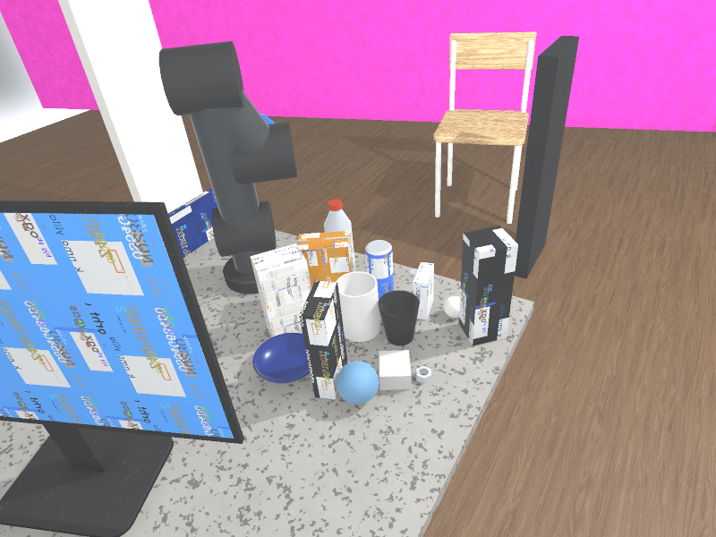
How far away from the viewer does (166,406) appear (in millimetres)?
628

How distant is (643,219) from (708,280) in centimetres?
52.3

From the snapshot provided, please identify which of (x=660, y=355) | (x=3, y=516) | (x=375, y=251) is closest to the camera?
(x=3, y=516)

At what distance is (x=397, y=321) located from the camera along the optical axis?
0.912 meters

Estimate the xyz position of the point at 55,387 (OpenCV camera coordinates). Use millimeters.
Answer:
(-384, 152, 643)

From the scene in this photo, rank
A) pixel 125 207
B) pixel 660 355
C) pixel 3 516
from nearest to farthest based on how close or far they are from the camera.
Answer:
pixel 125 207, pixel 3 516, pixel 660 355

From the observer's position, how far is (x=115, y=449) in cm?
80.6

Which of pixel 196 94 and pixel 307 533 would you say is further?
pixel 196 94

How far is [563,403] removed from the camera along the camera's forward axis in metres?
1.707

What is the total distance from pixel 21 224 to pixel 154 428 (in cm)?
31.1

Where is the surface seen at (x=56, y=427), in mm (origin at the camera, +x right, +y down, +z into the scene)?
(-428, 226, 719)

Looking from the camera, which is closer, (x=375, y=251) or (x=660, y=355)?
(x=375, y=251)

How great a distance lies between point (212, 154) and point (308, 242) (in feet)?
0.794

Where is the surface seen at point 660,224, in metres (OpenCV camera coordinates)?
(1.524, -0.223, 2.542)

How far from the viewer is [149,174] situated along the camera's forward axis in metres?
2.373

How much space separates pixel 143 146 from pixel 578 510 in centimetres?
220.7

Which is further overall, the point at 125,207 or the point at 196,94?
the point at 196,94

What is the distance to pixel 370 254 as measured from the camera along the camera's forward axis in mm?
989

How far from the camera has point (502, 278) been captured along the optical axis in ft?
2.840

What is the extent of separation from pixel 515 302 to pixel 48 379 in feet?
2.691

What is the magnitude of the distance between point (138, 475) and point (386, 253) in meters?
0.562

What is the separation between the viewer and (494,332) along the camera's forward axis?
0.937 metres

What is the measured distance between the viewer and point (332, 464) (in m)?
0.766
